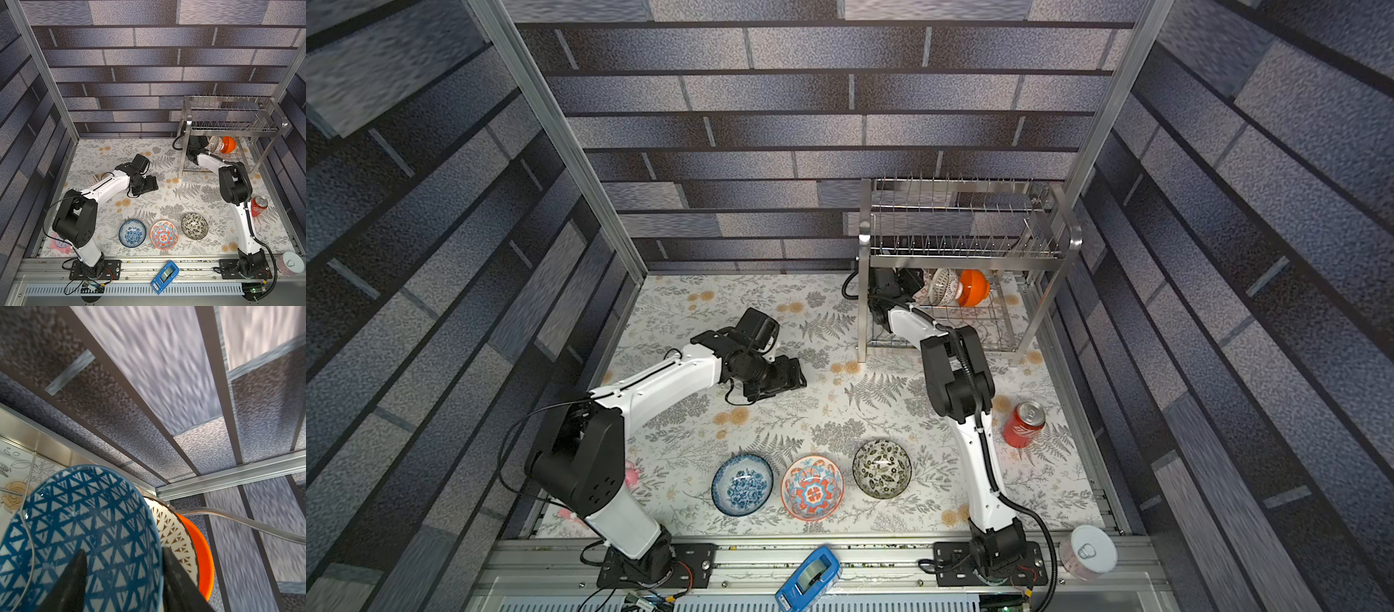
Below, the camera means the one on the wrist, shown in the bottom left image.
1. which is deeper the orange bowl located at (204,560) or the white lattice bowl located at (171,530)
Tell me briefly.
The orange bowl is the more distant one.
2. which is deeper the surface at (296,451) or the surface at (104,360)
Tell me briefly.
The surface at (296,451) is the more distant one.
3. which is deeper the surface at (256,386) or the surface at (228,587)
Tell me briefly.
The surface at (228,587) is the more distant one.
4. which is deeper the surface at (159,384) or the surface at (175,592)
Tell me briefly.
The surface at (159,384) is the more distant one.
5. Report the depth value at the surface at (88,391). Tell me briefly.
Looks like 195 mm.
